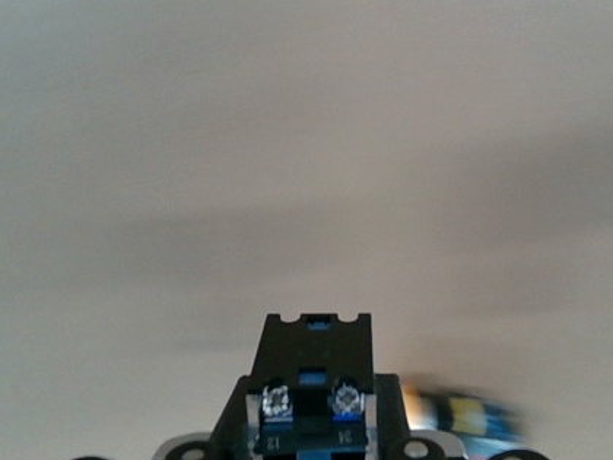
Relative to the camera, the spot at pixel (51,459) sits at a depth of 14.7 inches.
From the viewpoint of this photo, the spot at pixel (507,443) is 12.0 inches away.
Comparing how far the spot at pixel (393,400) and the spot at pixel (15,317) are from the camera, the nearer is the spot at pixel (393,400).
The range from the camera to the spot at pixel (372,19) is 8.5 inches.
